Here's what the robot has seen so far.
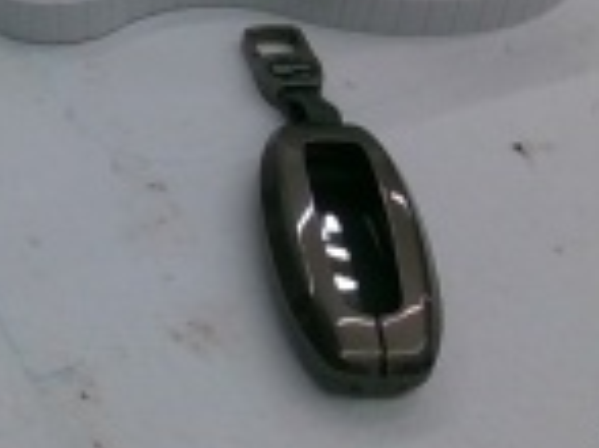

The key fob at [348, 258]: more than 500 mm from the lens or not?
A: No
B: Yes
A
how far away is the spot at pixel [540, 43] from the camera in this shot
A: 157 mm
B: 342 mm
B
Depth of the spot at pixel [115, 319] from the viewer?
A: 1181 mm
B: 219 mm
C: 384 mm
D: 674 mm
B
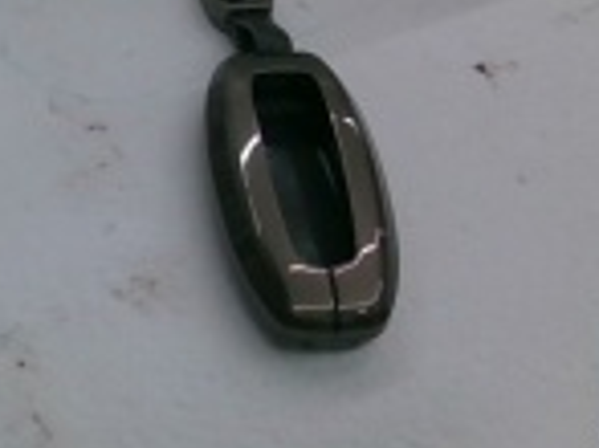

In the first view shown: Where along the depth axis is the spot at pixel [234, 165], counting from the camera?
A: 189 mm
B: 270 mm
B
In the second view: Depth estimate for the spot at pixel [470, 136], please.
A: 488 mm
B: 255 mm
B
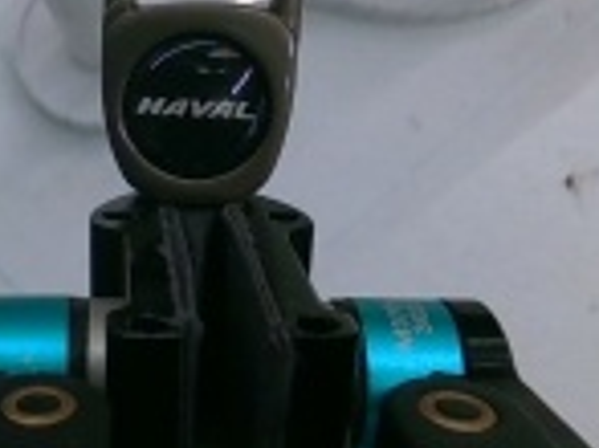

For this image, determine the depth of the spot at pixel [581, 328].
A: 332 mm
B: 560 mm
A
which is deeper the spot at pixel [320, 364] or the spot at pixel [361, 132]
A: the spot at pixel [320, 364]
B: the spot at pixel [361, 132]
B
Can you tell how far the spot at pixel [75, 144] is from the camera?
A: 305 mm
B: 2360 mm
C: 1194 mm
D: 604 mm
A
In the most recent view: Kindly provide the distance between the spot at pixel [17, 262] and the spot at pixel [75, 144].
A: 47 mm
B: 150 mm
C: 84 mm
A
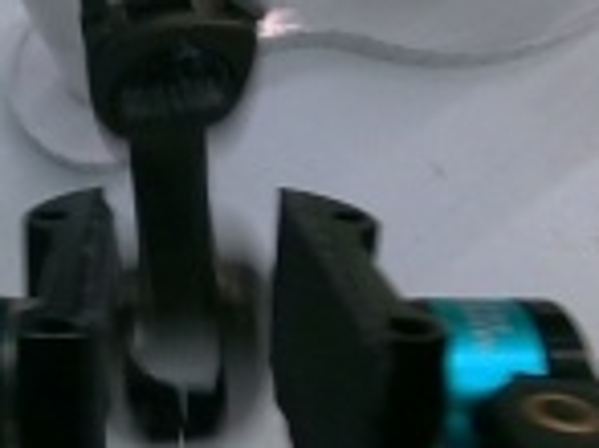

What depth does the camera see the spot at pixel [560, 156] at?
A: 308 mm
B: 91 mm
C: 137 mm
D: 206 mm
A
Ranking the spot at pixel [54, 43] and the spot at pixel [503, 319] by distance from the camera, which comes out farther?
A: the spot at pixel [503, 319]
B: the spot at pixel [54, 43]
B
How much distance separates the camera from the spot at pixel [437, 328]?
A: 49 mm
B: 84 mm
B
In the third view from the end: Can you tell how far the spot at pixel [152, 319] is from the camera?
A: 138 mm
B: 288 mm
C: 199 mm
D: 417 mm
C
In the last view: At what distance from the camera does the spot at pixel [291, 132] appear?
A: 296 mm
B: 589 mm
A
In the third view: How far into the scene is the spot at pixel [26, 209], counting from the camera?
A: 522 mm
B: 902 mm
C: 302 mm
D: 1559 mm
C
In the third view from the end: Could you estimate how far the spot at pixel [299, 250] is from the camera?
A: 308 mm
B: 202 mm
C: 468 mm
B
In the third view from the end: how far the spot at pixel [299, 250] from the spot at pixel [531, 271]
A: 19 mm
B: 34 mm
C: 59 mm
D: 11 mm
C
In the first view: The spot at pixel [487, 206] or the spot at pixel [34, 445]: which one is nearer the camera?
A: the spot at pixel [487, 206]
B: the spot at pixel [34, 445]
B
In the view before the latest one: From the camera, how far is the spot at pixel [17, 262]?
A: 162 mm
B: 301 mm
B
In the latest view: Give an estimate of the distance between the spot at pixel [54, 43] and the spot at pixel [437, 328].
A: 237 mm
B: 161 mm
B
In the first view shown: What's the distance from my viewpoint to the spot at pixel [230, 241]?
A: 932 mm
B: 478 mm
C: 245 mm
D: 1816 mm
C
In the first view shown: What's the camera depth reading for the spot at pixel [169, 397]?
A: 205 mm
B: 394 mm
A
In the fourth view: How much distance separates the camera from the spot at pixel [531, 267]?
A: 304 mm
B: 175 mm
A
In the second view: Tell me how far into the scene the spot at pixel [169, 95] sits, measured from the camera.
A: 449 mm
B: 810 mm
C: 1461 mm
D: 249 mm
D
